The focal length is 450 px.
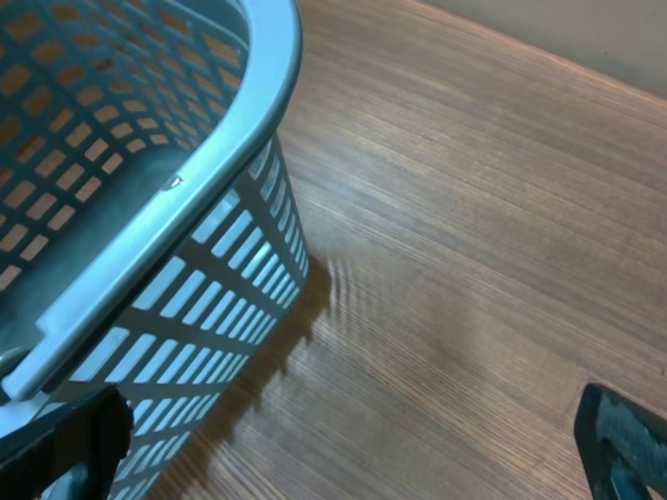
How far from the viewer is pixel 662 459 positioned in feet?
0.217

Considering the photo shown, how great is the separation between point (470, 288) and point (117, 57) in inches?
13.74

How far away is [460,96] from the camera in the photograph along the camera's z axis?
1.565 ft

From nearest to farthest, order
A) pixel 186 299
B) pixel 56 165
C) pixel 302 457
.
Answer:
pixel 186 299 → pixel 302 457 → pixel 56 165

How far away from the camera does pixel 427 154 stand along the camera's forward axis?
46.0cm

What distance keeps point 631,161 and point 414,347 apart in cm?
27.7

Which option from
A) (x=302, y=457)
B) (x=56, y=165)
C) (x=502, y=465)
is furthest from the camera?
(x=56, y=165)

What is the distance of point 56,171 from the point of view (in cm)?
41.2

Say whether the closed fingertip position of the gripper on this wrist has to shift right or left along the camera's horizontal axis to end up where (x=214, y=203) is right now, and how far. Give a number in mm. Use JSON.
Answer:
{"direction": "left", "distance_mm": 43}

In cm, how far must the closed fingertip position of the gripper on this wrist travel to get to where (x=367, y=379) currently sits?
31.0

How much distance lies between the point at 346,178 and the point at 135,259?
0.339 metres

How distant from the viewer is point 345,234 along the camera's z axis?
0.445 meters

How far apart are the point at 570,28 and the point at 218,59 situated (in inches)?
15.50

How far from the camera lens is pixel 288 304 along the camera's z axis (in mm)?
381

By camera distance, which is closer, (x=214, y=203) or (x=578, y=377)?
(x=214, y=203)

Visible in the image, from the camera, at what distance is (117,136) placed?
0.437 metres

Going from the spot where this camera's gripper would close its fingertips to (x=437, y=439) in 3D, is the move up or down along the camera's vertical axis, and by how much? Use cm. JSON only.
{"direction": "down", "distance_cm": 12.3}

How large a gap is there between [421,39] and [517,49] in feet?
0.350

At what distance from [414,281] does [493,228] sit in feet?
0.299

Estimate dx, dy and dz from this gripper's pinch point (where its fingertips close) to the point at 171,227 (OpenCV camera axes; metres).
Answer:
(-0.055, -0.041, 0.053)

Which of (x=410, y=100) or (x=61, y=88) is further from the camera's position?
(x=410, y=100)

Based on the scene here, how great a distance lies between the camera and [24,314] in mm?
435

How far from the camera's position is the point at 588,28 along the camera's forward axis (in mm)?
439

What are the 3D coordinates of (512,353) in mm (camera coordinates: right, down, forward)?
(154, 89, 380)

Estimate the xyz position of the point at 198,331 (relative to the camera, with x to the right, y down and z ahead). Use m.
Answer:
(-0.074, 0.044, 0.249)

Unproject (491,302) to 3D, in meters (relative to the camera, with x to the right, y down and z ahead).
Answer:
(0.142, 0.047, 0.398)

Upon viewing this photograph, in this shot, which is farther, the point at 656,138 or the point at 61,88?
the point at 656,138
